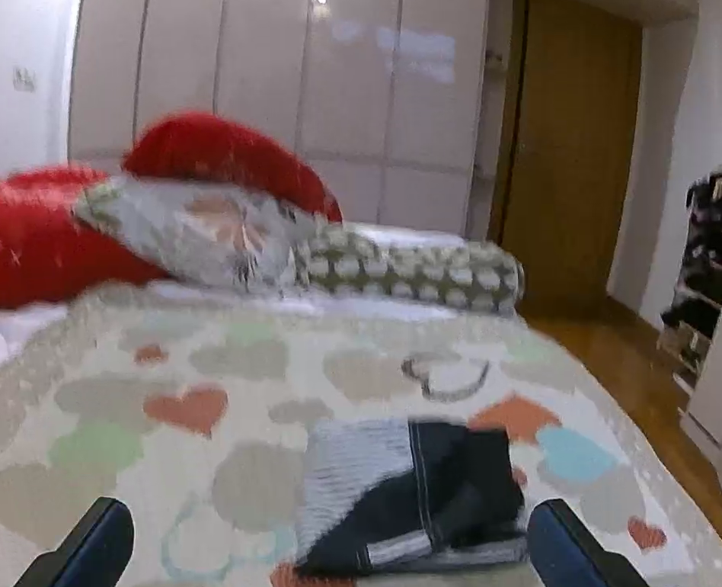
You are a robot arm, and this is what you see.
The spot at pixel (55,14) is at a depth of 5.8 feet.
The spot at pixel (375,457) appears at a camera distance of 1.1 feet.
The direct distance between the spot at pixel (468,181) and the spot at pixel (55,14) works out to 7.8 feet.
